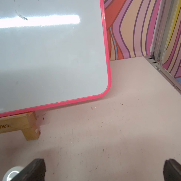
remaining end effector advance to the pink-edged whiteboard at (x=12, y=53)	125mm
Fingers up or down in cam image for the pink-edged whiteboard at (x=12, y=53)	up
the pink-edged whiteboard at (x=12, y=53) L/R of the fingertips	left
